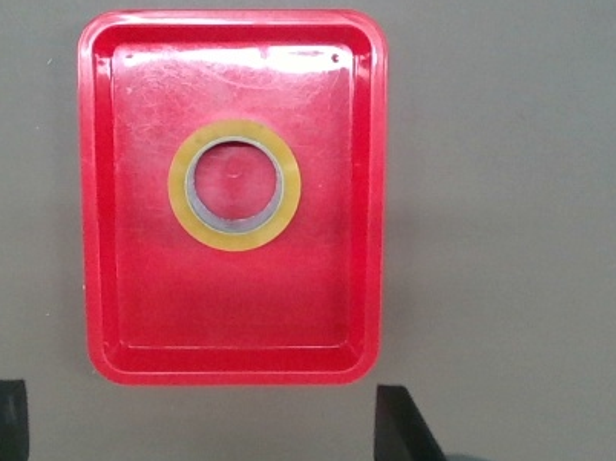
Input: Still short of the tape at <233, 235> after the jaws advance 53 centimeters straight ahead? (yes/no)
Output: no
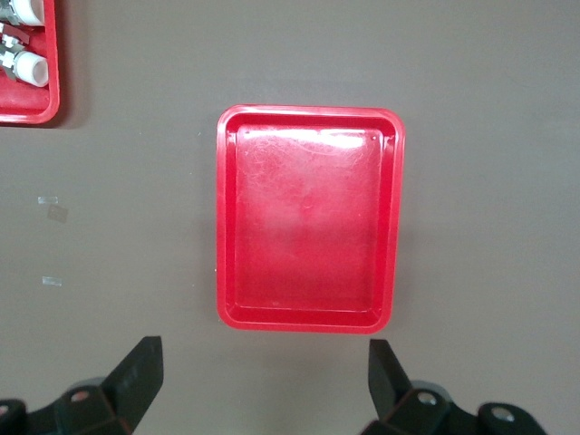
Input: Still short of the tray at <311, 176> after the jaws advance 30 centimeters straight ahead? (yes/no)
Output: yes
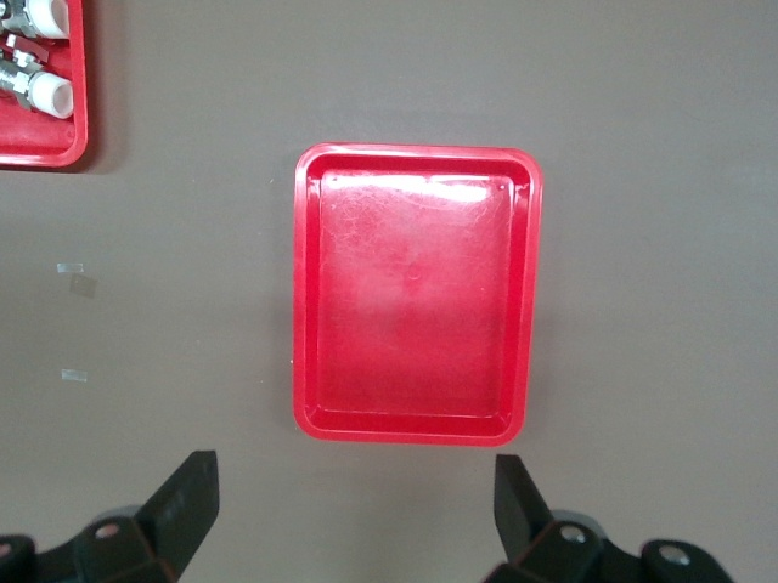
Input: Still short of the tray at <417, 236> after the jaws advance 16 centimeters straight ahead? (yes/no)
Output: yes
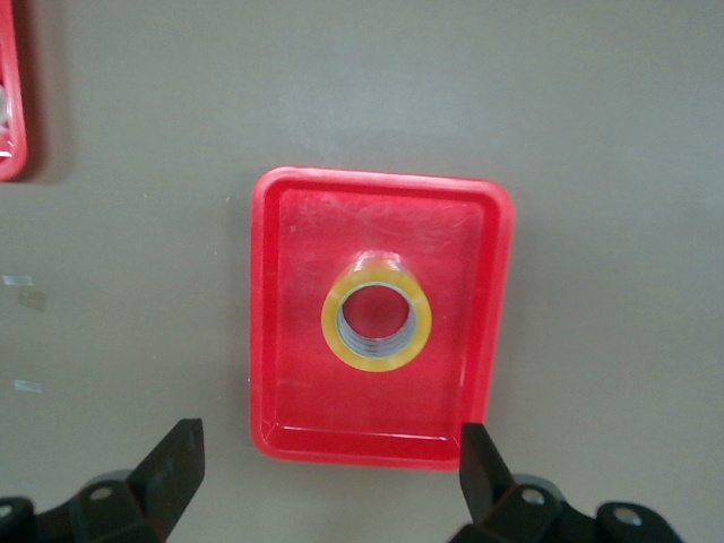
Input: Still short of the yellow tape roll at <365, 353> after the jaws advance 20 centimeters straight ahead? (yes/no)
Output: yes
